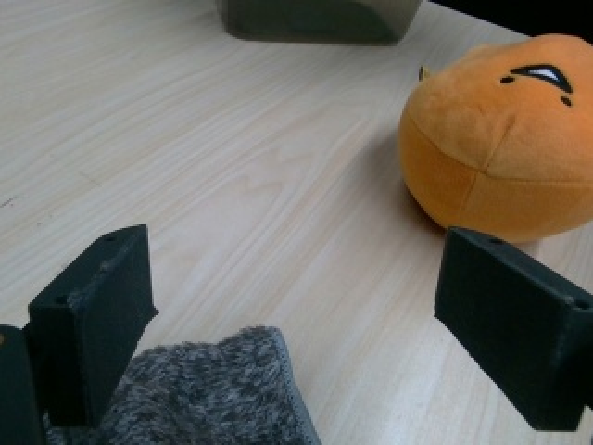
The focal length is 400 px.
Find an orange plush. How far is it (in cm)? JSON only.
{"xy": [525, 125], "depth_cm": 18.0}
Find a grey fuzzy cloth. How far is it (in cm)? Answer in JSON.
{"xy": [202, 394], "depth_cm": 15.8}
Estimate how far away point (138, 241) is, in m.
0.09
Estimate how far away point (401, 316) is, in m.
0.21
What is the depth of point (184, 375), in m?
0.16
